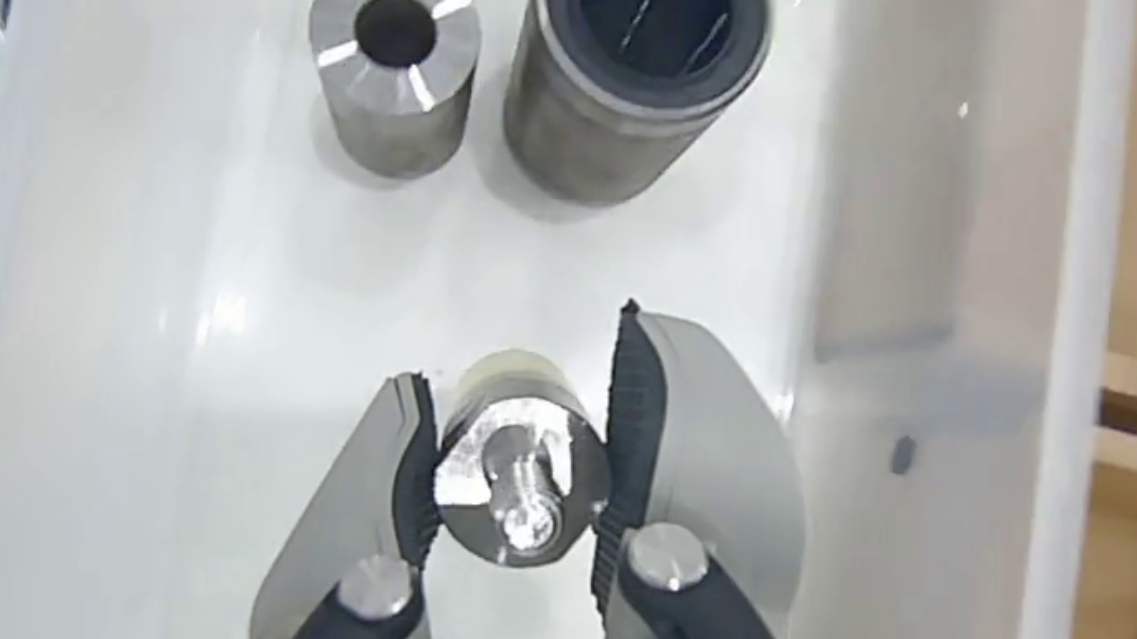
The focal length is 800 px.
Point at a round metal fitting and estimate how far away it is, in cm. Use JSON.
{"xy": [397, 30], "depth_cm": 18.1}
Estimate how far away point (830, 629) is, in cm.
20.6
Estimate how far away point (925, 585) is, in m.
0.171
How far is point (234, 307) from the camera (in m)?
0.217
